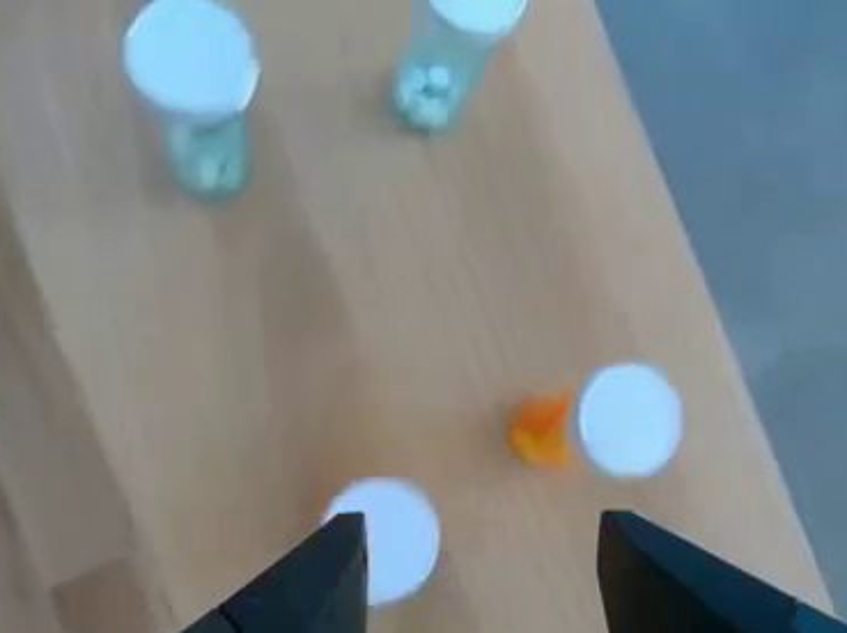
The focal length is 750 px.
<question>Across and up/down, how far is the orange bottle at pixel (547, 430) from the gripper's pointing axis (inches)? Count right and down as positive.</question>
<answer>(1.0, 1.0)</answer>
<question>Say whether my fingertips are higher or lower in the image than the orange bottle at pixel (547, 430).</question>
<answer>lower</answer>
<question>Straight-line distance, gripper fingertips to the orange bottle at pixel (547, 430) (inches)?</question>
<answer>4.4</answer>
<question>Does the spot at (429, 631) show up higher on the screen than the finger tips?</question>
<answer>no</answer>
